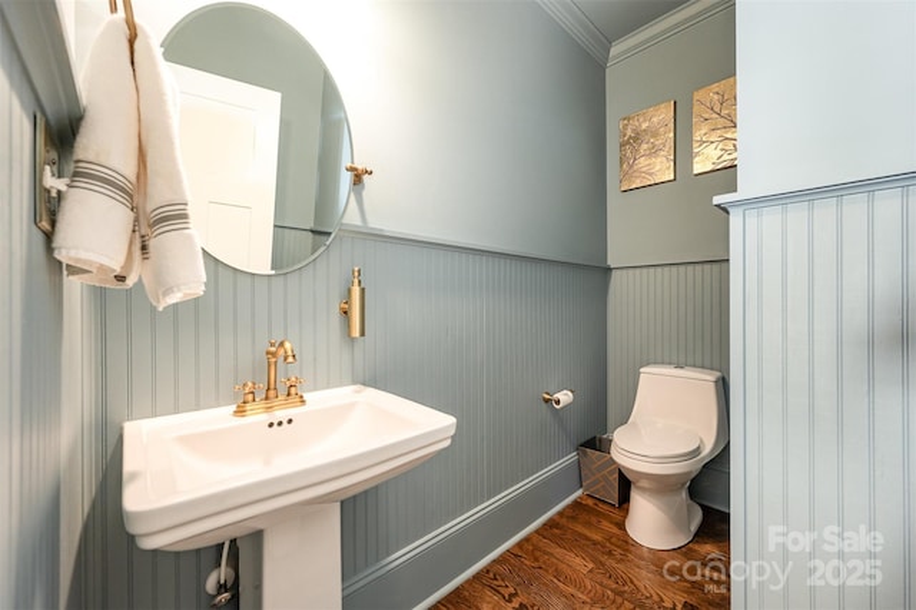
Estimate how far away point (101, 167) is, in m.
0.537
